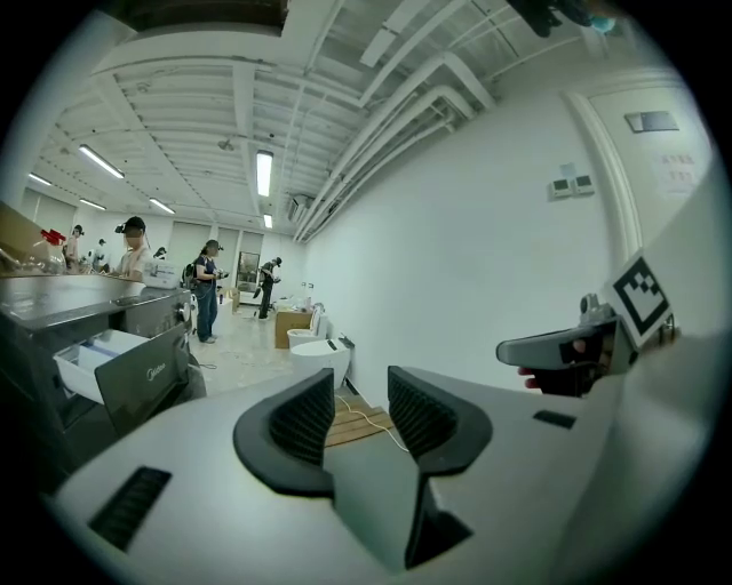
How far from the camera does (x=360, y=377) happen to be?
169.3 centimetres

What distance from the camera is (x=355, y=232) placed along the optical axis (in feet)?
7.444

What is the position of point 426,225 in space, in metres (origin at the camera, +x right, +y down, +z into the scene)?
(0.465, -0.464, 1.207)

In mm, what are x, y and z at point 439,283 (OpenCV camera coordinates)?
(490, -24, 1061)

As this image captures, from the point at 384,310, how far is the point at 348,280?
0.892m

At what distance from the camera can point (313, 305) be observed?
10.101 feet

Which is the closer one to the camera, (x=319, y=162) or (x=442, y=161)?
(x=442, y=161)

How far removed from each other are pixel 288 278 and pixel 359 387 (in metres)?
3.712

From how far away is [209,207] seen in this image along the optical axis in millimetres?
3307

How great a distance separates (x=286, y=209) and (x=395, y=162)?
2.939 metres

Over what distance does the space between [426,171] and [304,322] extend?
102.86 inches

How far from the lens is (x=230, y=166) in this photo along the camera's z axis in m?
1.982

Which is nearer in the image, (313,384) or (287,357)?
(313,384)

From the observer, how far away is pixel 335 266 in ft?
8.903

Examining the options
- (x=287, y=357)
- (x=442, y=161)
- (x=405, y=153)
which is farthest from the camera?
(x=287, y=357)

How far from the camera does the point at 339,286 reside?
2494 mm

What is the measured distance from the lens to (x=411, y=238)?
133.7 cm

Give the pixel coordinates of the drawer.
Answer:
(108, 357)
